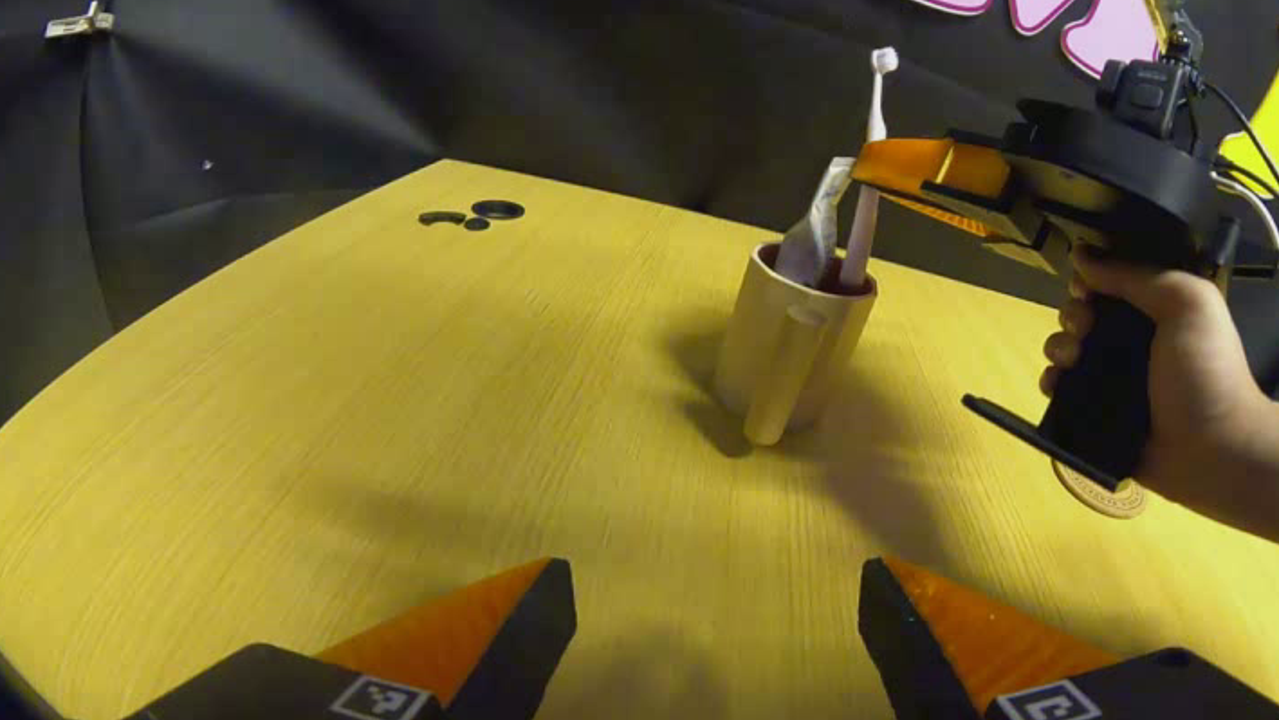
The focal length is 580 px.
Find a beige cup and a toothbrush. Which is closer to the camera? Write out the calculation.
Beige cup: pixel (794, 327), depth: about 25.0 cm
Toothbrush: pixel (850, 278), depth: about 29.7 cm
Compare the depths: 25.0 < 29.7
Closer: beige cup
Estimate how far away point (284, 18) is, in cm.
41.9
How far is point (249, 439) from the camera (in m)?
0.207
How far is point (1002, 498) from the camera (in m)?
0.313
